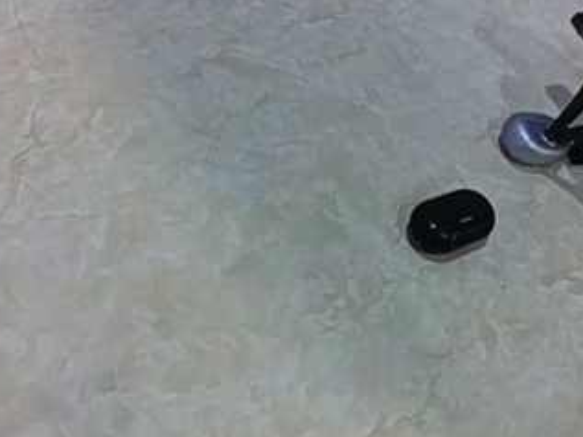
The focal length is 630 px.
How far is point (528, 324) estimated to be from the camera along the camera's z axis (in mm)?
397

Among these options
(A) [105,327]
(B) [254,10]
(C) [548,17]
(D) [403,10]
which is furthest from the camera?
(C) [548,17]

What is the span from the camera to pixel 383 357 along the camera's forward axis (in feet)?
1.189

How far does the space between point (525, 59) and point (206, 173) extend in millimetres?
354

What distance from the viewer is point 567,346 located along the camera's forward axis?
0.394m

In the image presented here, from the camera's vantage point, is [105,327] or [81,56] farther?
[81,56]

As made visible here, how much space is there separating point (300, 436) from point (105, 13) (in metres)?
0.365

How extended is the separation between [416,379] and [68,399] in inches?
7.82

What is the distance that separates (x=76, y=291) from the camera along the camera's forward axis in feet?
1.130

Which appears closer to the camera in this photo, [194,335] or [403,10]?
[194,335]

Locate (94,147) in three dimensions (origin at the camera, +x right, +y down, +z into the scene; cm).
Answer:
(-13.2, -4.8, 40.5)

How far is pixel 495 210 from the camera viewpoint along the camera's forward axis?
0.450 metres

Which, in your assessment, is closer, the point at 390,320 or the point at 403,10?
the point at 390,320

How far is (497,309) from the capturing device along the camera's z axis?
1.307 feet

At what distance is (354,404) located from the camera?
13.42 inches

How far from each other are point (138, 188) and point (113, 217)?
2.8 cm

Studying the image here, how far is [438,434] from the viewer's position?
1.114ft

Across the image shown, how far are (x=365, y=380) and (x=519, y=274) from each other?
14.8 cm

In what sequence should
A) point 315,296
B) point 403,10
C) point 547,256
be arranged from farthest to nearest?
point 403,10 → point 547,256 → point 315,296

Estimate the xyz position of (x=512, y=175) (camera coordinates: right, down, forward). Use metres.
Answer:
(0.174, -0.035, 0.476)

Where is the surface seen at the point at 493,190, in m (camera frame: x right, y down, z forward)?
(0.154, -0.022, 0.461)

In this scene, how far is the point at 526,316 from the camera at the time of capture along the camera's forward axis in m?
0.401
